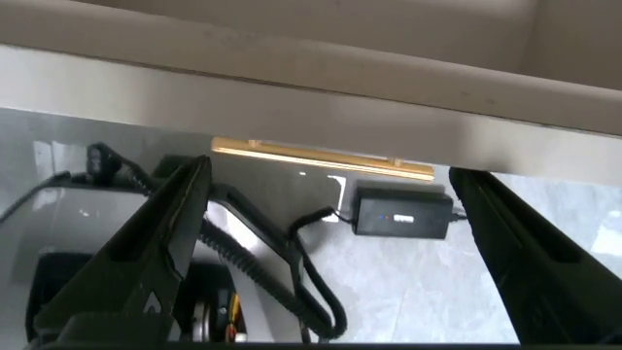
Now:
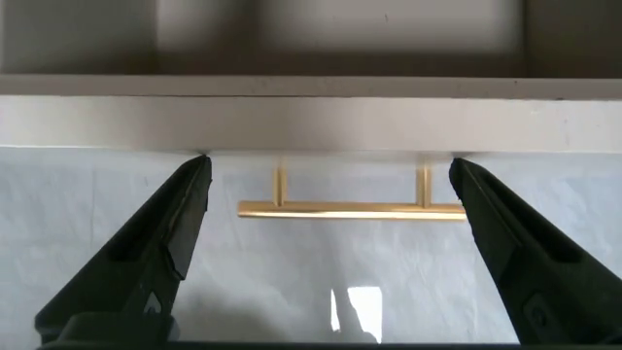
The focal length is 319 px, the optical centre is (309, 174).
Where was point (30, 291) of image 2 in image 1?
out of view
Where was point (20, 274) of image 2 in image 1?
out of view
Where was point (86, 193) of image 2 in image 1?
out of view
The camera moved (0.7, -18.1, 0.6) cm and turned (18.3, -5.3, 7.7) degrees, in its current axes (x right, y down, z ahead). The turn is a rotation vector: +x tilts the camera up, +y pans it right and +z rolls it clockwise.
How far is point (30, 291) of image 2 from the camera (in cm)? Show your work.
Match in image 1: out of view, so can't triangulate
Depth ~ 70.5 cm
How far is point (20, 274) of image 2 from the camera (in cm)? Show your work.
Match in image 1: out of view, so can't triangulate
Depth ~ 70.8 cm
